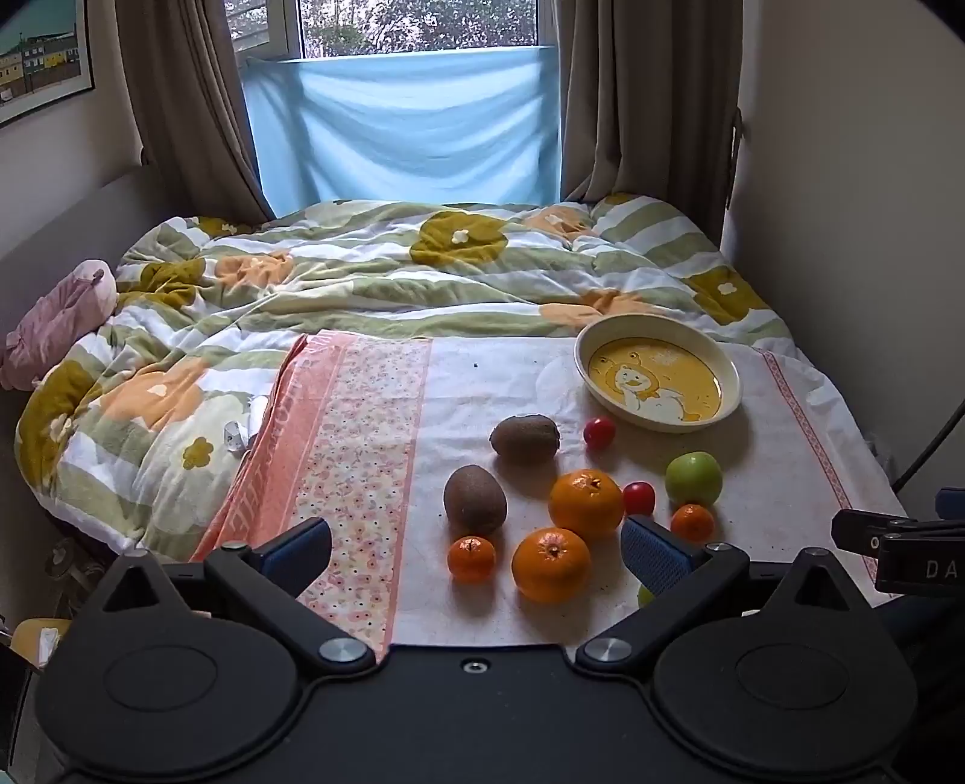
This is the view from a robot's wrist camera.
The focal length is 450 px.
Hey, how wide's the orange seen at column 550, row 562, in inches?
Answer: 2.3 inches
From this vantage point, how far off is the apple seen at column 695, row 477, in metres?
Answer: 0.352 metres
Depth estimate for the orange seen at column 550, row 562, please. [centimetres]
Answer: 30.7 centimetres
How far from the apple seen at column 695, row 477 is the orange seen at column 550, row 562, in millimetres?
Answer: 151 millimetres
